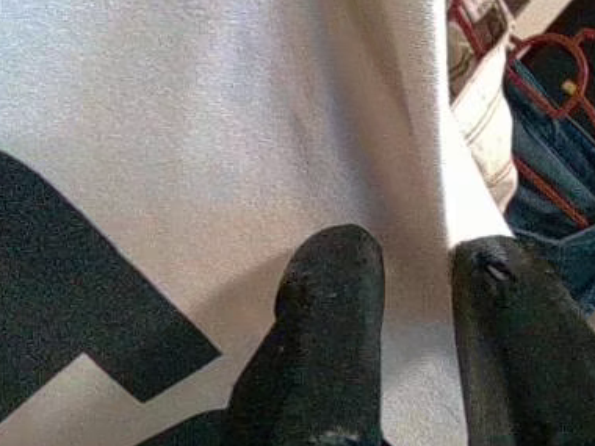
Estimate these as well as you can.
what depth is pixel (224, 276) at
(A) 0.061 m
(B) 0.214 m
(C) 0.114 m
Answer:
(C) 0.114 m
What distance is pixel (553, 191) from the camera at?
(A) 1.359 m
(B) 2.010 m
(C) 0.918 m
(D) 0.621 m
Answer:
(D) 0.621 m
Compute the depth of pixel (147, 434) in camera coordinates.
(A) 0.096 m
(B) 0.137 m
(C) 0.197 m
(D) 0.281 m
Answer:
(B) 0.137 m
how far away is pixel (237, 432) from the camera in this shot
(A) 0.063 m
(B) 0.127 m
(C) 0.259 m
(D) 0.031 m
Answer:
(A) 0.063 m
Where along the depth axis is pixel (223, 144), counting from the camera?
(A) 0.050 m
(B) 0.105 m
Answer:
(B) 0.105 m
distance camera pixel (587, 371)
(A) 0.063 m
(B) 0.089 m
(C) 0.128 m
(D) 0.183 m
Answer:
(A) 0.063 m
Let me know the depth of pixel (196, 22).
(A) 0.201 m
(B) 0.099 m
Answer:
(B) 0.099 m
